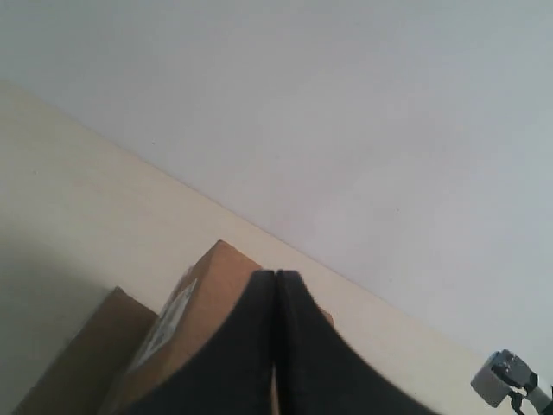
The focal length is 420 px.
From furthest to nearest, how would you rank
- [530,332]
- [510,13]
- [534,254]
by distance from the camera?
[530,332]
[534,254]
[510,13]

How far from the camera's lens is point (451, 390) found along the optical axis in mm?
693

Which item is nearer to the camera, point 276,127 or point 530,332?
point 276,127

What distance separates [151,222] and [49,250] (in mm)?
151

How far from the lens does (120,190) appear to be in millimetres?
559

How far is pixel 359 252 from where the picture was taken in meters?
0.765

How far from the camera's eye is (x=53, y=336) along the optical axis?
1.093 feet

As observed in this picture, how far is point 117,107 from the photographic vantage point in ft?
2.039

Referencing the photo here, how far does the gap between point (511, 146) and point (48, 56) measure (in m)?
0.698

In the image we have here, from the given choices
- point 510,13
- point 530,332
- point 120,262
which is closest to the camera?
point 120,262

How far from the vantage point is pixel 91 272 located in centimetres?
41.1

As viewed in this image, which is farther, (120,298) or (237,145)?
(237,145)

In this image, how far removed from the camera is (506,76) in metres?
0.627

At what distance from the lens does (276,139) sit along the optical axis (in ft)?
2.152

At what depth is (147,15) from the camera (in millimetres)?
566

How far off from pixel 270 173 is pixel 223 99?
13.9 centimetres

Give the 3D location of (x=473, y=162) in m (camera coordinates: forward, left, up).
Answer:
(0.691, -0.320, 0.042)

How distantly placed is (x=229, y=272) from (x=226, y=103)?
13.32 inches

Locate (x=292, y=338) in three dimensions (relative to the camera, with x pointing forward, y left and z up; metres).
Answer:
(0.082, -0.003, -0.029)

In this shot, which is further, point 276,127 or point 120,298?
point 276,127

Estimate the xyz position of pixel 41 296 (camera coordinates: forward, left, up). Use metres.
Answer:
(0.356, 0.193, -0.090)

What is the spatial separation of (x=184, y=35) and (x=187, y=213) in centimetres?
24.8

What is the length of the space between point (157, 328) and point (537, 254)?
0.737 m
